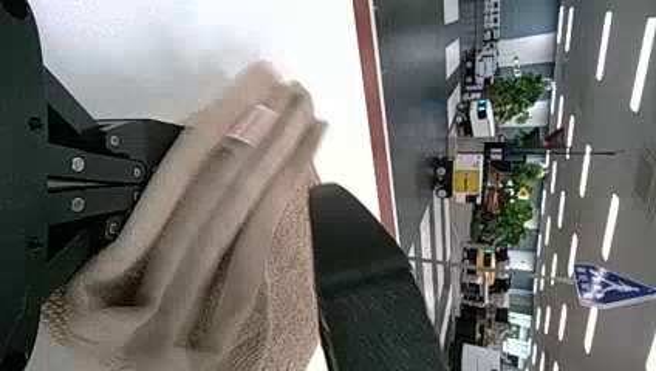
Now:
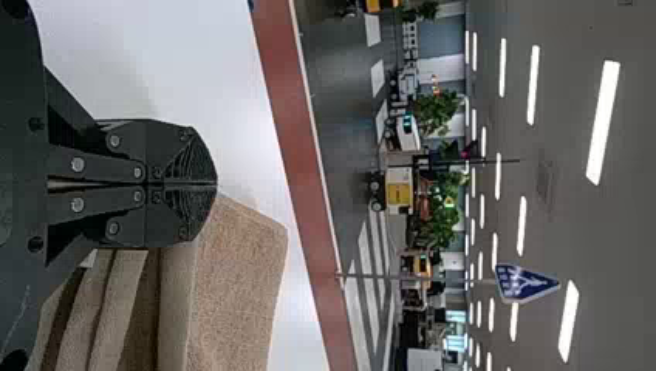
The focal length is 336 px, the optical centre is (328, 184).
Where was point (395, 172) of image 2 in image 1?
[464, 158]
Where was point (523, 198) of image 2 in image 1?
[615, 196]
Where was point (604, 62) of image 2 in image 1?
out of view
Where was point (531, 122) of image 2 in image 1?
[635, 109]
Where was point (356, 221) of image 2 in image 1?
[419, 207]
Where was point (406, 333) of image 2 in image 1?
[462, 327]
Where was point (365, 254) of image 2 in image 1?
[426, 241]
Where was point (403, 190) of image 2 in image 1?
[471, 178]
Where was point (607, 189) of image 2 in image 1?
out of view
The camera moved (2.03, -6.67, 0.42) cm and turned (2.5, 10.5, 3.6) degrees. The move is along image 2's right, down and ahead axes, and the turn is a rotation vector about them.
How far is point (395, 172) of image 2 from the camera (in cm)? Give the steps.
Same point in image 1: (464, 158)
Lens distortion: small
Without the rotation = (464, 158) rotated by (-2.5, -10.5, -3.6) degrees = (395, 168)
Parallax in y = 168 − 172 = -4 px, too small to triangulate
Depth by eye ≈ 545.4 cm
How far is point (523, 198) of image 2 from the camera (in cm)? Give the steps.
Same point in image 1: (615, 196)
Lens distortion: small
Without the rotation = (615, 196) rotated by (-2.5, -10.5, -3.6) degrees = (523, 194)
Parallax in y = 194 − 198 = -4 px, too small to triangulate
Depth by eye ≈ 618.1 cm
